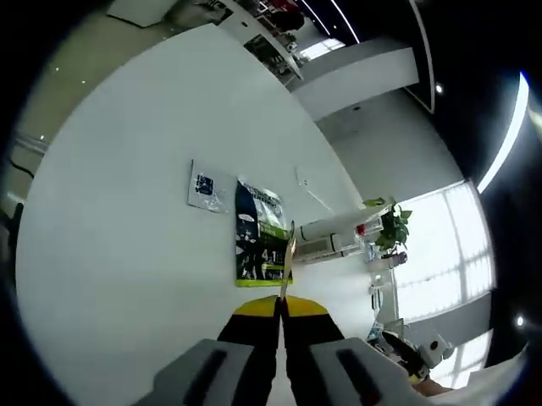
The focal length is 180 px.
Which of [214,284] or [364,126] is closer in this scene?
[214,284]

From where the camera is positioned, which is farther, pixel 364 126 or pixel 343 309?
pixel 364 126

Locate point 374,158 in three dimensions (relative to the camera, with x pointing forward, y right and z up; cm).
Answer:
(249.4, 154.8, 89.9)

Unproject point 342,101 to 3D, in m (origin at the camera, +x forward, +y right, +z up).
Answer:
(2.211, 0.972, 1.713)

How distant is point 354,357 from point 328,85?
2762 mm

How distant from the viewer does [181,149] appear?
187 millimetres

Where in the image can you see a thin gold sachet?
[289,244]

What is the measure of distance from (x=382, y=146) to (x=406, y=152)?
0.425m

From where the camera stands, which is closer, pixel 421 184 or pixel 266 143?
pixel 266 143

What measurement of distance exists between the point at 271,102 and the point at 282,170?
0.884ft

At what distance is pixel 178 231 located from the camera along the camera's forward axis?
16.0cm

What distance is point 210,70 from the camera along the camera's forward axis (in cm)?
27.3

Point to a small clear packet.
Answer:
(209,186)

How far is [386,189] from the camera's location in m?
2.304

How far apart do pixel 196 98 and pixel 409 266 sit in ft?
8.851

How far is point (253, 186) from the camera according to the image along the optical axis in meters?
0.282

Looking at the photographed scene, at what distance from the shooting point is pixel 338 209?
2.326ft

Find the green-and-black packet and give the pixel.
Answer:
(258, 232)

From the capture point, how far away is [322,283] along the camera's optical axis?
38.8 centimetres

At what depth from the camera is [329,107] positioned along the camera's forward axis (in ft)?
7.687
